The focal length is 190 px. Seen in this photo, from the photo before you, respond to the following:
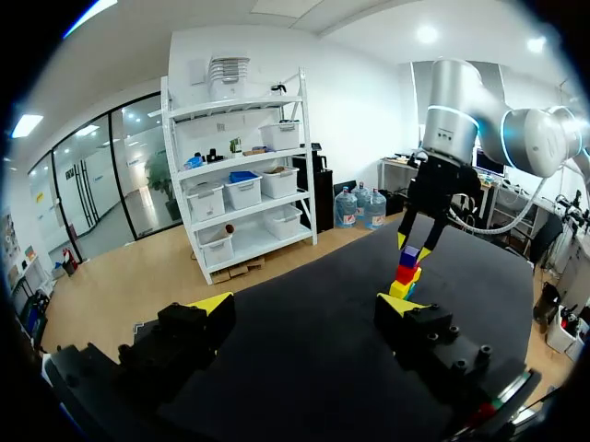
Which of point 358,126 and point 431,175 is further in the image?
point 358,126

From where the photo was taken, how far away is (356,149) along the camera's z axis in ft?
7.663

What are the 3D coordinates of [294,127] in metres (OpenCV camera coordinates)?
(-0.075, -0.785, 1.423)

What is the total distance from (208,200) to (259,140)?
2.795 ft

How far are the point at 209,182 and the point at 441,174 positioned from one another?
165.9 centimetres

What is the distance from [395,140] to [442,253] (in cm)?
280.2

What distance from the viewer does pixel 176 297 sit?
1.287 m

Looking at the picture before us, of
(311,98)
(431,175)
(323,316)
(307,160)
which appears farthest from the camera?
(311,98)

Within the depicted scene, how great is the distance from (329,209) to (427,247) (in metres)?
1.810

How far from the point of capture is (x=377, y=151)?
2534mm

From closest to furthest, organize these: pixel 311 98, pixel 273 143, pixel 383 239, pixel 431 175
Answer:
pixel 431 175, pixel 383 239, pixel 273 143, pixel 311 98

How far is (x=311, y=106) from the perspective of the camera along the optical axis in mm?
1850

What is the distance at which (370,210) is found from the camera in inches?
81.74

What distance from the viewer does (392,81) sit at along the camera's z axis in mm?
2249

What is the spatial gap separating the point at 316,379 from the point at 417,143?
11.121 ft

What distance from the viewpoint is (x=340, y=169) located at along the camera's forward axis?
2.320 metres

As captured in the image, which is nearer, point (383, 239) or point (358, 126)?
point (383, 239)

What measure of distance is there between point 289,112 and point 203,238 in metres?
1.471

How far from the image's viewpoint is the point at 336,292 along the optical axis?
0.453m

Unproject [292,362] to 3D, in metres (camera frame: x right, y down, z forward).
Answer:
(-0.020, 0.252, 0.291)

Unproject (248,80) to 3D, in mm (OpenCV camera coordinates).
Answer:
(-529, -1382, 1422)

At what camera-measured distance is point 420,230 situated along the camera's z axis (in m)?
0.686
